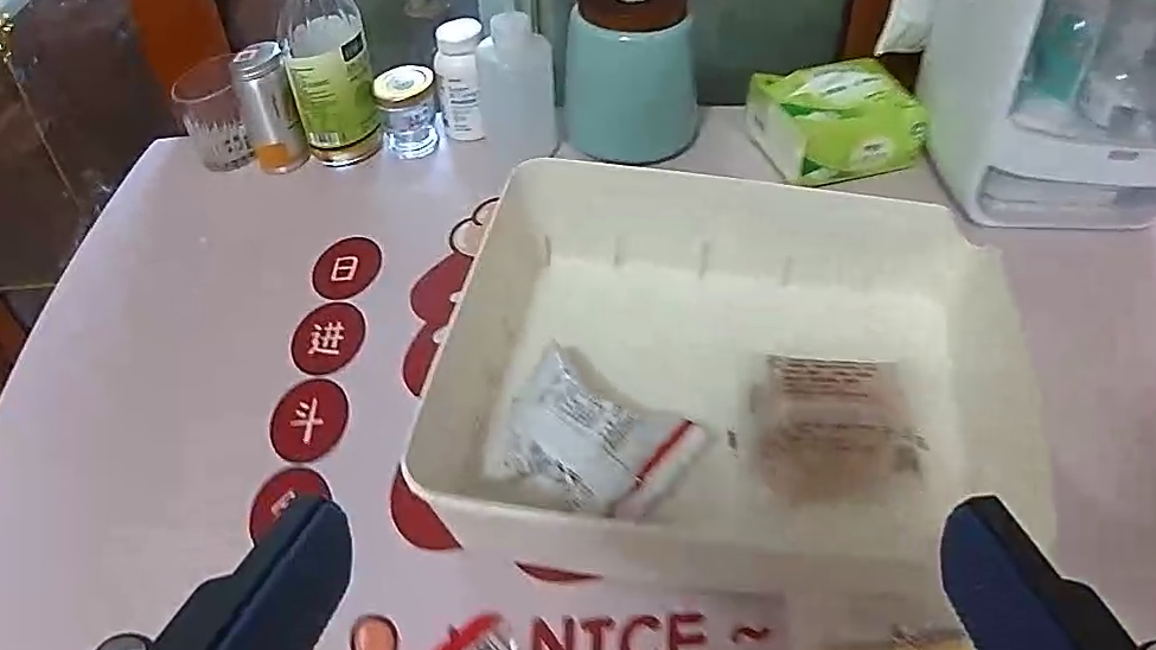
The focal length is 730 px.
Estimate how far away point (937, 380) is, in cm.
46.0
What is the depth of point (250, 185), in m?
0.588
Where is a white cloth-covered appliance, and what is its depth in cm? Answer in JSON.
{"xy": [1080, 51], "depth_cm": 45.5}
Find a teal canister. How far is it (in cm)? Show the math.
Position in the image: (628, 77)
Edges: (566, 68), (694, 68)
Size in the image = 694 − 566 = 128 px
Actual size ≈ 10.1 cm
Distance from the camera = focal length × actual size / size in the image = 730 × 10.1 / 128 = 57.6 cm
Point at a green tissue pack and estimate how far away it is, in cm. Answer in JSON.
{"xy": [837, 119], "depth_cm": 55.6}
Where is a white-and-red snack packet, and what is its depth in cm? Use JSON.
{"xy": [593, 431], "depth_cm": 37.9}
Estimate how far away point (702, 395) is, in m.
0.454
